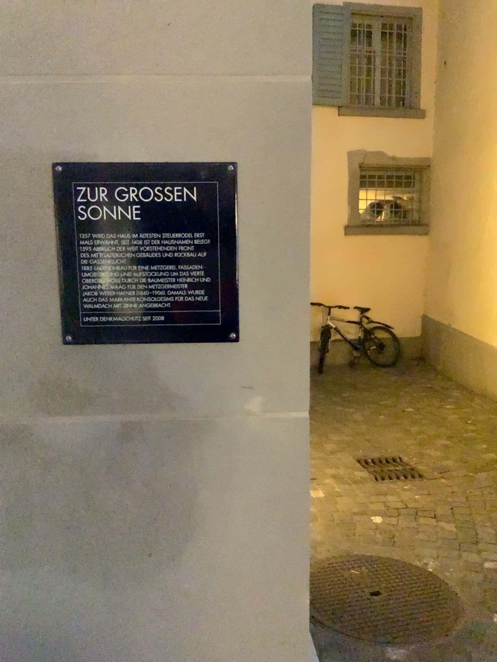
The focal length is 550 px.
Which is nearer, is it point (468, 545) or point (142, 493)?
point (142, 493)

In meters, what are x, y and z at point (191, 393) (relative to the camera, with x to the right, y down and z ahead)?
(-0.09, 0.11, 0.89)

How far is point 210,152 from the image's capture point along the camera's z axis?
845mm

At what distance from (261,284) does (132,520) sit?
0.45 meters

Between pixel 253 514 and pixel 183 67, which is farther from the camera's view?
pixel 253 514

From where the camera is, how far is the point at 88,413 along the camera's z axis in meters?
0.90

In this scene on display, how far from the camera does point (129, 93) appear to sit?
2.73 ft

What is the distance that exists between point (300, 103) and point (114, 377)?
1.70 ft

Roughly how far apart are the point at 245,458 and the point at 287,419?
0.31 ft

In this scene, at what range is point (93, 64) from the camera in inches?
32.5

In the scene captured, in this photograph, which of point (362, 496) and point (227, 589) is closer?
point (227, 589)

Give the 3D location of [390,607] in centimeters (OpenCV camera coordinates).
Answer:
(60, 119, 230)

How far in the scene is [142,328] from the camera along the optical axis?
0.88 meters

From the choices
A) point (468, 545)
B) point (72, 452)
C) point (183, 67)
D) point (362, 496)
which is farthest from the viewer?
point (362, 496)

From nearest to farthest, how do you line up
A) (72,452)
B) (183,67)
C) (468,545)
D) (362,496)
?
(183,67), (72,452), (468,545), (362,496)

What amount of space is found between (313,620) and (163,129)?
2038mm

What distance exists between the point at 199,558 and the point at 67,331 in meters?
0.44

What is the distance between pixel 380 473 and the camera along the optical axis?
3879 millimetres

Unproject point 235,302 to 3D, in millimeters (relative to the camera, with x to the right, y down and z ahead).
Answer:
(-19, -34, 877)

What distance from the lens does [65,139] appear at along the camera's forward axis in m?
0.84

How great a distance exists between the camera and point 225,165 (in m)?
0.85

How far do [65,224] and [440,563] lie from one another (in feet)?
8.36

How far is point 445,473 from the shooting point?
12.7 feet
